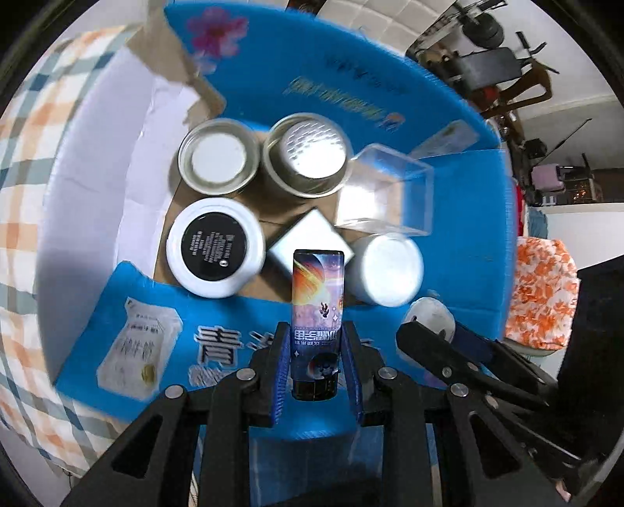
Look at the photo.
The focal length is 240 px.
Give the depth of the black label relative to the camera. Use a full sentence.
The black label appears at a camera distance of 15.7 cm.
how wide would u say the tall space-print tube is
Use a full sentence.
To fit around the tall space-print tube, the fingers should spread 2.2 cm.
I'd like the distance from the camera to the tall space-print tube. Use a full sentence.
From the viewpoint of this photo, the tall space-print tube is 9.8 cm away.
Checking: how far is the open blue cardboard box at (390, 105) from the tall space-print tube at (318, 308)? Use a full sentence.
distance from the open blue cardboard box to the tall space-print tube is roughly 17.6 cm
